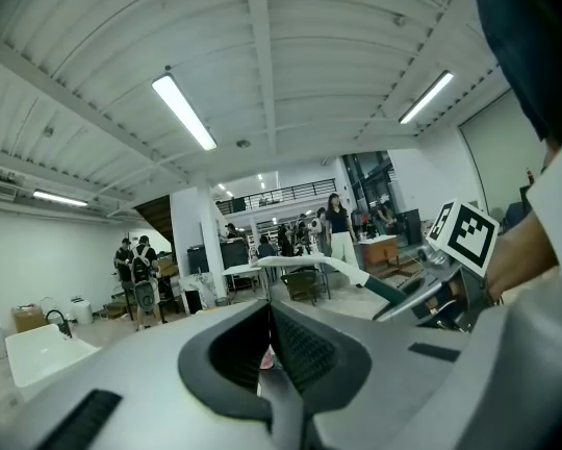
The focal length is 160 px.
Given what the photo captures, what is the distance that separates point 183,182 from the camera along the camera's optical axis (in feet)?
9.445

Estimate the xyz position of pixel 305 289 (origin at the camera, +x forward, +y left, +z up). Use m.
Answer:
(2.244, -0.372, -0.956)

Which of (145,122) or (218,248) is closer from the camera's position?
(145,122)

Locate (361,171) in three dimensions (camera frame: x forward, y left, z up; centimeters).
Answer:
(505.8, -283.9, 186.6)

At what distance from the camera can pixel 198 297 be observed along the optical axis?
235.2 cm

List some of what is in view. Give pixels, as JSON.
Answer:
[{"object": "squeegee", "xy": [303, 260]}]

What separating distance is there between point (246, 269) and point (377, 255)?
242.7 centimetres

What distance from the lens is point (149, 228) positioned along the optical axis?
169.44 inches

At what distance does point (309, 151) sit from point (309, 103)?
1164mm

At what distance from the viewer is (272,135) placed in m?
2.227

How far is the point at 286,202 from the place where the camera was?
4.564 meters

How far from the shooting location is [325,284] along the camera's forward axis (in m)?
2.724

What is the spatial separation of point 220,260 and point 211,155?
2040 mm

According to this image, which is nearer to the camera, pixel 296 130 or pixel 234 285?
pixel 296 130

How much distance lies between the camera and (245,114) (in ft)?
6.115

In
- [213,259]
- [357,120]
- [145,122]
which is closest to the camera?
[145,122]

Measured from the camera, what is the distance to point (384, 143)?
3129 mm

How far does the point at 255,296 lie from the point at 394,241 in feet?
9.182
